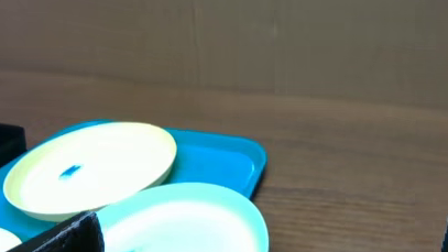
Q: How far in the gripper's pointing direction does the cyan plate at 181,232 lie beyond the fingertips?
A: 184 mm in the pointing direction.
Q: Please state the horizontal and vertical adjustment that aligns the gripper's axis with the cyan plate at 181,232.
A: Jog 87 mm to the left and 185 mm down.
